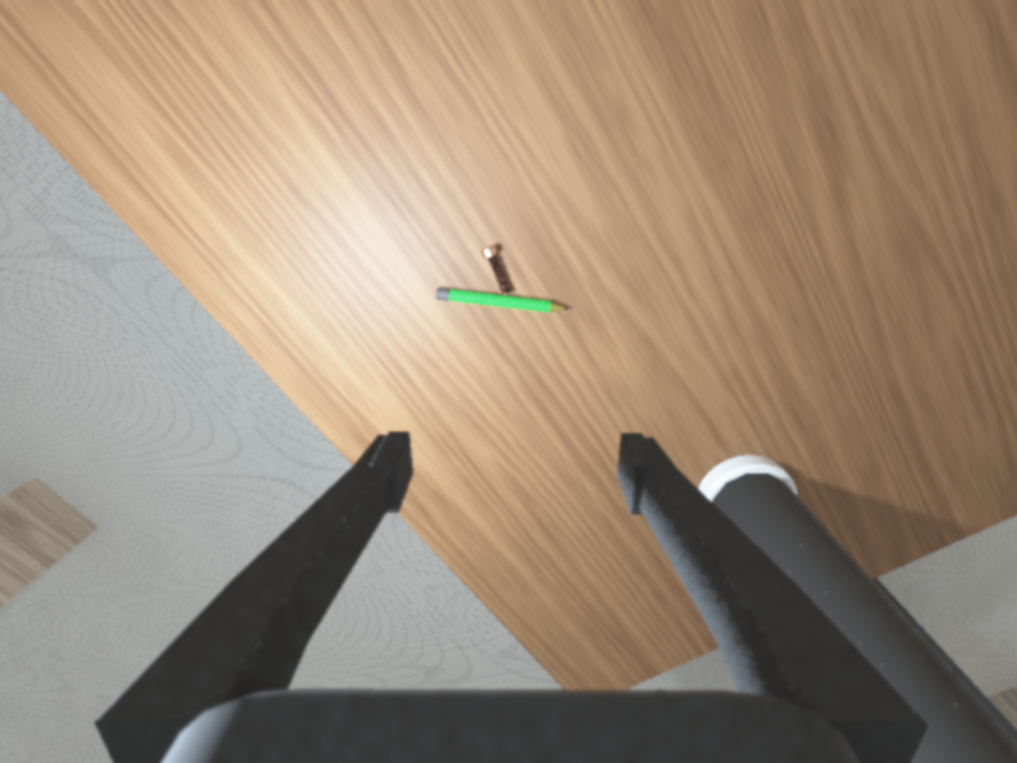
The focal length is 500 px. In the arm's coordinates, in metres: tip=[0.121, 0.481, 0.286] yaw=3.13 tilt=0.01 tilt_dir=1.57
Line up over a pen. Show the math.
Pen: at (497, 301)
Spot straight below the gripper: (516, 285)
Error right in the picture ≈ -0.016 m
Error up in the picture ≈ -0.011 m
Picture right, in the arm's axes = (cos(yaw), sin(yaw)) = (cos(3.13), sin(3.13)) = (-1.000, 0.012)
Picture up, in the arm's axes = (-sin(yaw), cos(yaw)) = (-0.012, -1.000)
Move = error right × picture right + error up × picture up = -0.016 × (-1.000, 0.012) + (-0.011) × (-0.012, -1.000) = (0.016, 0.011) m
Goal = tip + move = (0.121, 0.481) + (0.016, 0.011) = (0.137, 0.492) m
Distance to move = √(0.016² + 0.011²) = 0.019 m
Lined up before the move (within 0.02 m)? 0.019 < 0.02, so yes
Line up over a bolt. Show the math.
Bolt: at (495, 269)
Spot straight below the gripper: (516, 285)
Error right in the picture ≈ -0.017 m
Error up in the picture ≈ 0.015 m
Picture right, in the arm's axes = (cos(yaw), sin(yaw)) = (cos(3.13), sin(3.13)) = (-1.000, 0.012)
Picture up, in the arm's axes = (-sin(yaw), cos(yaw)) = (-0.012, -1.000)
Move = error right × picture right + error up × picture up = -0.017 × (-1.000, 0.012) + 0.015 × (-0.012, -1.000) = (0.017, -0.015) m
Goal = tip + move = (0.121, 0.481) + (0.017, -0.015) = (0.138, 0.466) m
Distance to move = √(0.017² + (-0.015)²) = 0.023 m
Lined up before the move (within 0.02 m)? 0.023 ≥ 0.02, so no
